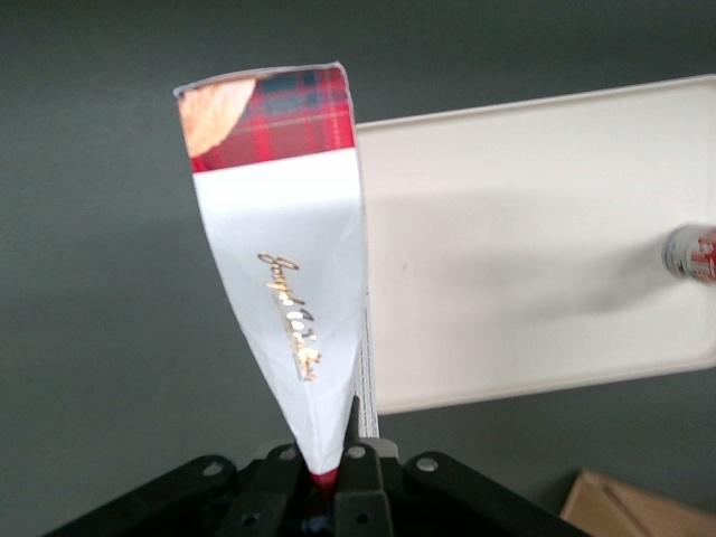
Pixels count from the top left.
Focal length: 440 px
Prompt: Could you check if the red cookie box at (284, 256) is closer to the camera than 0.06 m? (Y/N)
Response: N

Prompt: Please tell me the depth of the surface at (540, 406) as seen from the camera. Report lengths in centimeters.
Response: about 42.7 cm

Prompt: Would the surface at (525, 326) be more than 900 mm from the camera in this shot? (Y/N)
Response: N

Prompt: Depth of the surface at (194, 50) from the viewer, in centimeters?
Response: about 36.1 cm

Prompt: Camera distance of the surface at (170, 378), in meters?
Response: about 0.410 m

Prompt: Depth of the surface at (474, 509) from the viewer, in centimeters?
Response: about 9.1 cm

